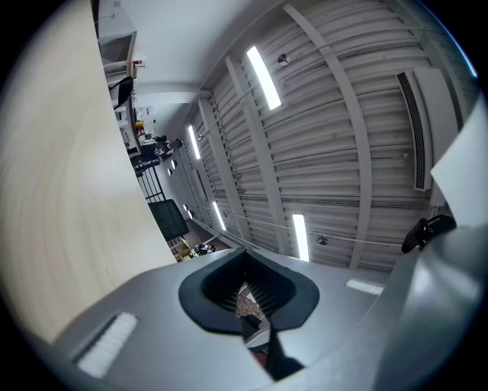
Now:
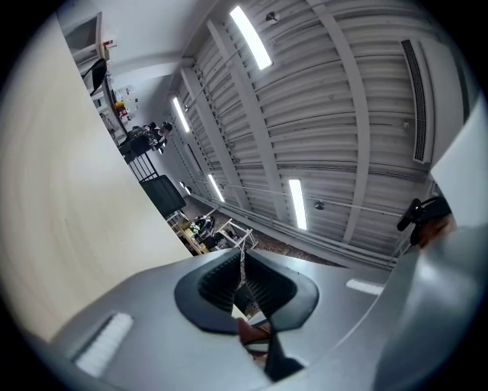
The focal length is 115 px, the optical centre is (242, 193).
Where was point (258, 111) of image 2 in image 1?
[265, 147]
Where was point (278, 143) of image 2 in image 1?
[283, 178]
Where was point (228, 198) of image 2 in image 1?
[230, 227]
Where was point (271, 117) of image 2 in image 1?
[278, 153]
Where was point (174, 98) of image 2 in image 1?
[190, 126]
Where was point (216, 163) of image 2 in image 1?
[222, 191]
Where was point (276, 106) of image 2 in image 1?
[282, 143]
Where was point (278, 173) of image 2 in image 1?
[282, 207]
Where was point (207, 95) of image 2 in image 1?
[220, 128]
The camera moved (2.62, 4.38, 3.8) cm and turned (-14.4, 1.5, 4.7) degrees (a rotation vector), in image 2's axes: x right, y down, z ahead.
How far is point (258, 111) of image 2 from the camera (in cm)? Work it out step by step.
Match in image 1: (265, 147)
Lens distortion: too large to triangulate
Estimated depth ≈ 200.4 cm
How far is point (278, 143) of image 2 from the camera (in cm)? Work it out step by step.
Match in image 1: (283, 178)
Lens distortion: small
Corrected for the turn = (283, 178) rotated by (14.4, -1.5, -4.7) degrees = (280, 144)
Shift in x = 280 − 278 = 2 px, too small to triangulate
Estimated depth ≈ 221.7 cm
